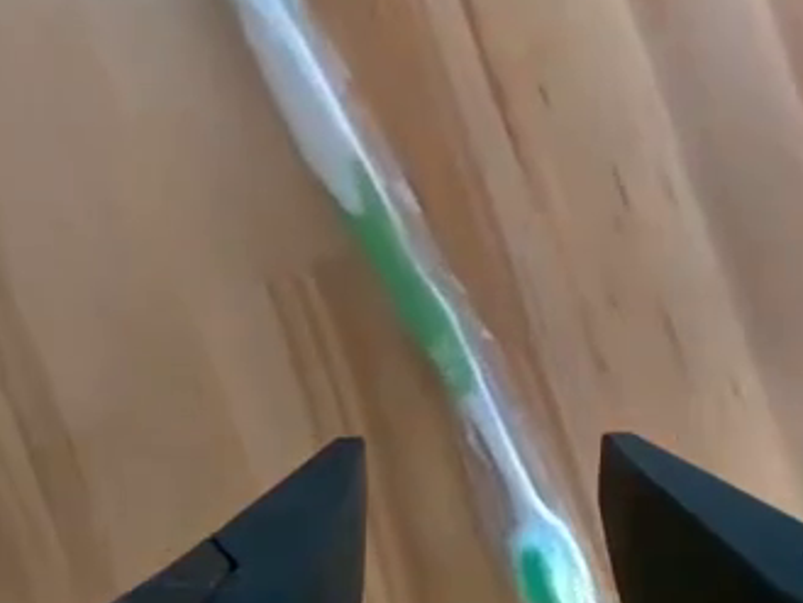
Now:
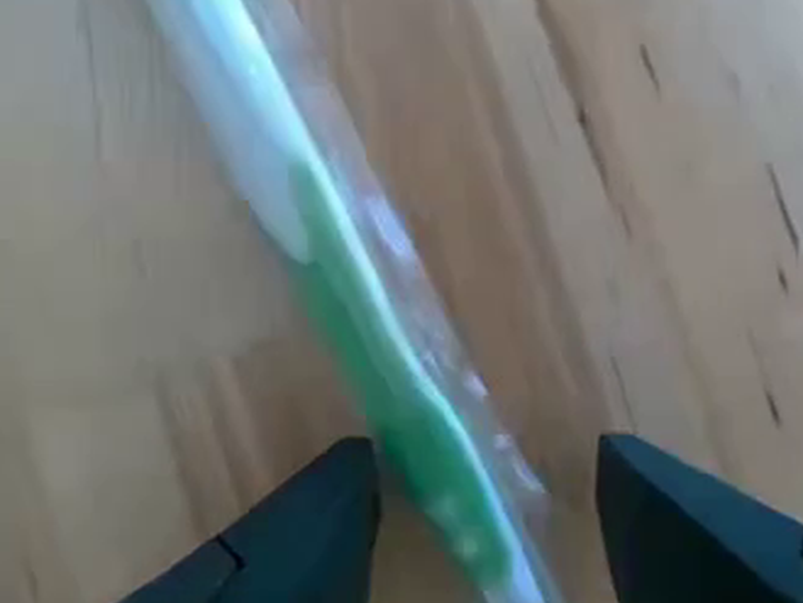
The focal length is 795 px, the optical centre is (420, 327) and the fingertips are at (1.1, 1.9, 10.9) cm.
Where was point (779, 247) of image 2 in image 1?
[617, 207]
